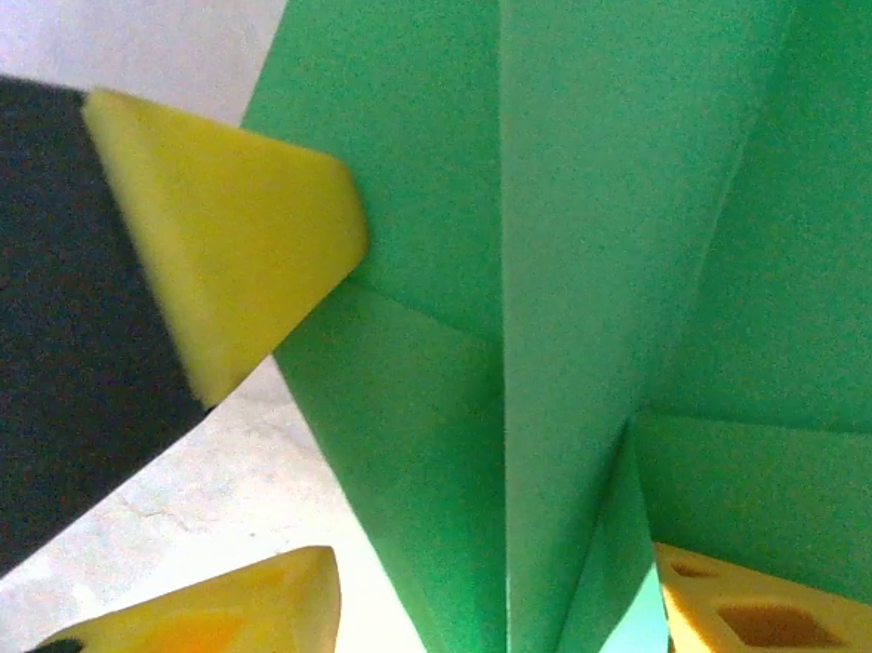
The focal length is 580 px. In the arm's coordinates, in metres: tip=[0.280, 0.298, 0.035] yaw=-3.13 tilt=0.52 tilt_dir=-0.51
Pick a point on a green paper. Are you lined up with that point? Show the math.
Green paper: pixel (831, 511)
Where the gripper would land: (493, 557)
Gap right in the image ≈ 0.049 m
Gap up in the image ≈ 0.013 m
Image right, in the arm's axes = (cos(yaw), sin(yaw)) = (cos(-3.13), sin(-3.13)) = (-1.000, -0.012)
Image up, in the arm's axes = (-sin(yaw), cos(yaw)) = (0.012, -1.000)
Move = gap right × image right + gap up × image up = 0.049 × (-1.000, -0.012) + 0.013 × (0.012, -1.000) = (-0.049, -0.014) m
Goal = tip + move = (0.280, 0.298) + (-0.049, -0.014) = (0.231, 0.284) m
Length of the move = √((-0.049)² + (-0.014)²) = 0.051 m
Lined up (within 0.02 m)? 0.051 ≥ 0.02, so no
